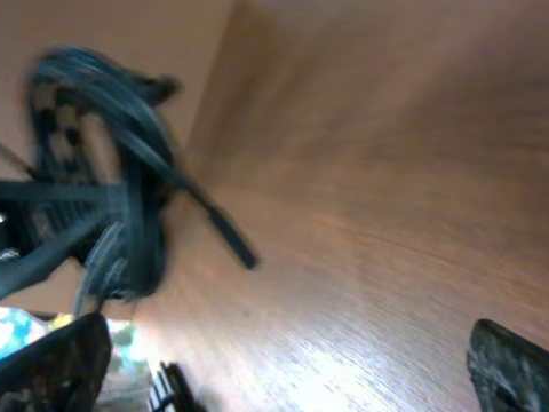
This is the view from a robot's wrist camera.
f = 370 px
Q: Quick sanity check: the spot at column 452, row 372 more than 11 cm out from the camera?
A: yes
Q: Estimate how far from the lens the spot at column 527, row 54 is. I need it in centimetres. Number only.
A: 21.5
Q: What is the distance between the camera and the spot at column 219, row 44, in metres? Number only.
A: 0.886
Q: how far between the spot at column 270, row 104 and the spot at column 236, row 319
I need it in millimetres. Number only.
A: 293
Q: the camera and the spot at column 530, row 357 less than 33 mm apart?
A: no
